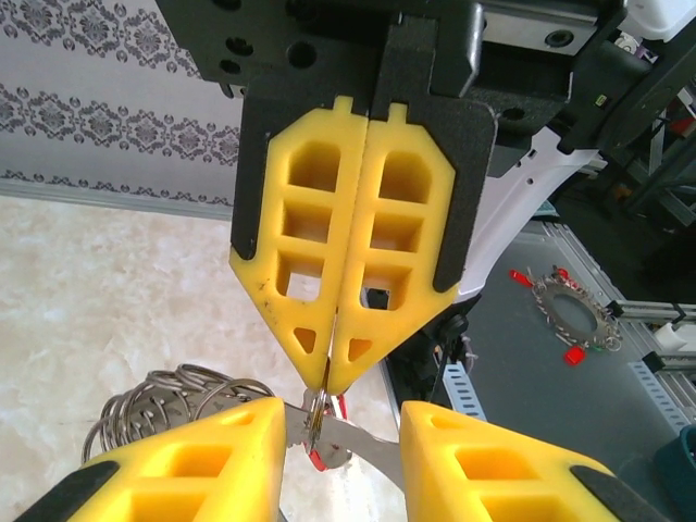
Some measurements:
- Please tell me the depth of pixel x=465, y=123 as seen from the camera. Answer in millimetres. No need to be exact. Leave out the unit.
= 88
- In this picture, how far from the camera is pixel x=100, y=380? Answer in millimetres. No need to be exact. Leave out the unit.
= 432
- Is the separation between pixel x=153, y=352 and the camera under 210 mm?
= no
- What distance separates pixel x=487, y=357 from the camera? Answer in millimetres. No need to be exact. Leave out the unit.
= 626
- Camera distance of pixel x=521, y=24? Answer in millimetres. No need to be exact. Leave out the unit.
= 97
